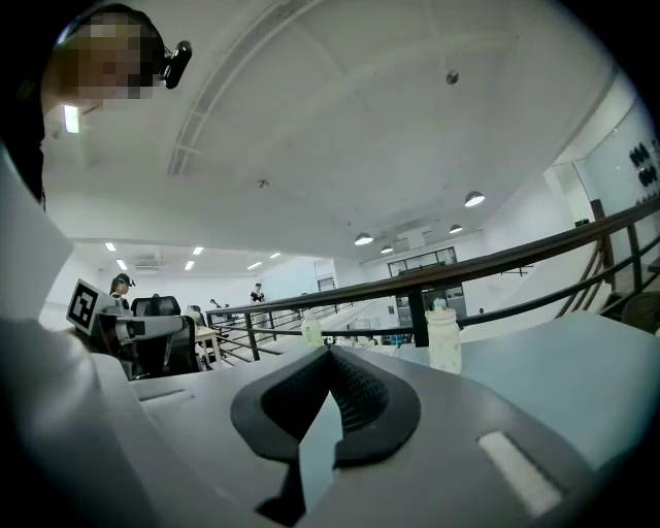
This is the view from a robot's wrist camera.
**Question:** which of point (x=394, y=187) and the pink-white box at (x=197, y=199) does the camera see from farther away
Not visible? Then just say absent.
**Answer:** absent

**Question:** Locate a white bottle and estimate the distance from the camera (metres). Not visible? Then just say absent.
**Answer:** (x=443, y=338), 0.30 m

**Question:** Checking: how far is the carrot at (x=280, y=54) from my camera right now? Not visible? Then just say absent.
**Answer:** absent

